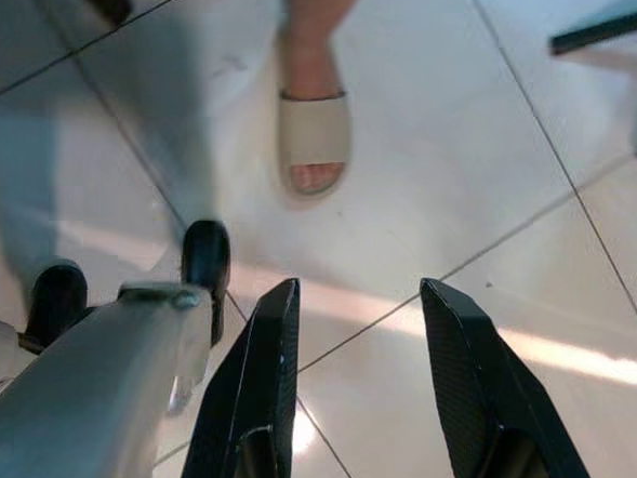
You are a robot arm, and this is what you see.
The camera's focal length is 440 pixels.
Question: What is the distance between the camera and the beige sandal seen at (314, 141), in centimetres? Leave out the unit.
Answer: 59.5

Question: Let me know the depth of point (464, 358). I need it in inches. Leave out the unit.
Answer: 3.2

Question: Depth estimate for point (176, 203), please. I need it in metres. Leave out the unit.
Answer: 0.628

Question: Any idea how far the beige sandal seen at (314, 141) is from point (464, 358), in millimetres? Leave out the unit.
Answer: 539

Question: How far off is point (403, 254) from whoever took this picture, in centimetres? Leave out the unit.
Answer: 68.1

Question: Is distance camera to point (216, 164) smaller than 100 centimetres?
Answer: yep

